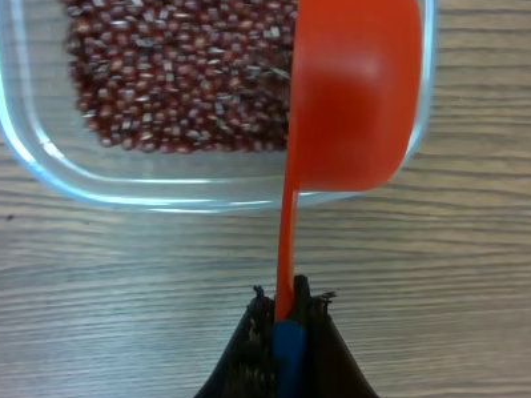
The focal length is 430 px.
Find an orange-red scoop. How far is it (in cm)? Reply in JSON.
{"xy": [355, 72], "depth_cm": 9.1}
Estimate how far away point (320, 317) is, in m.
0.081
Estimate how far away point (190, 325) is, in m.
0.252
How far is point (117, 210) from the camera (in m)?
0.234
